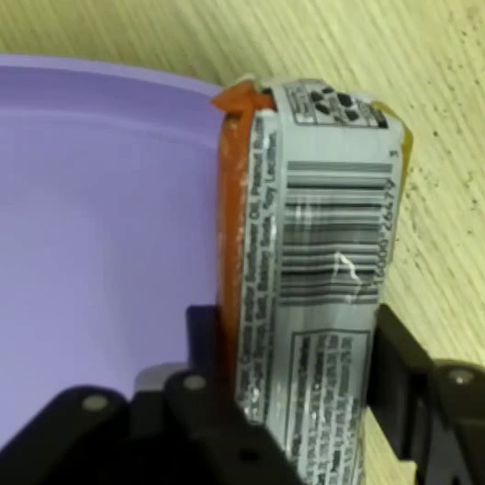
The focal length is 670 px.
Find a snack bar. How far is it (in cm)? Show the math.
Location: (310, 228)
Opposite edges: (218, 288), (382, 288)
Span in the image = 382 − 218 = 164 px
Real span ≈ 3.8 cm
Distance from the camera = focal length × real span ÷ span in the image = 670 × 3.8 ÷ 164 = 15.5 cm
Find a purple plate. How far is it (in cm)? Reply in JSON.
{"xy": [7, 292], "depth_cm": 24.1}
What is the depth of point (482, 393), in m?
0.12
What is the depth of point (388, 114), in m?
0.15
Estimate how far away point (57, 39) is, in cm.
22.5
